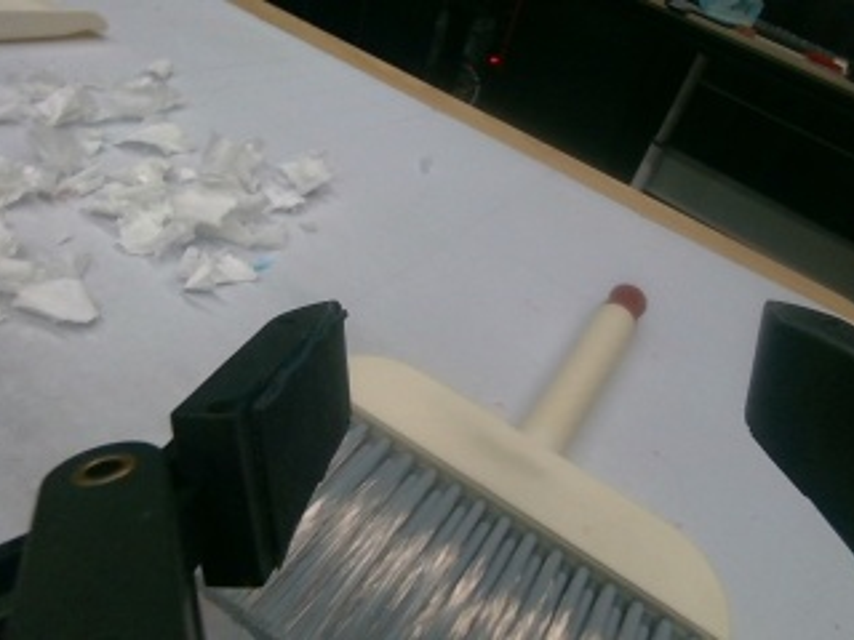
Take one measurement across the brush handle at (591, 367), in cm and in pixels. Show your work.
Real size ≈ 2.2 cm
Edge pixels: (568, 353), (606, 377)
Size in pixels = √((606 − 568)² + (377 − 353)²) = 45 px
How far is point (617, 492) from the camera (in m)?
0.22
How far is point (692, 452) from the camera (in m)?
0.27
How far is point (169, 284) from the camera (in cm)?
24.6
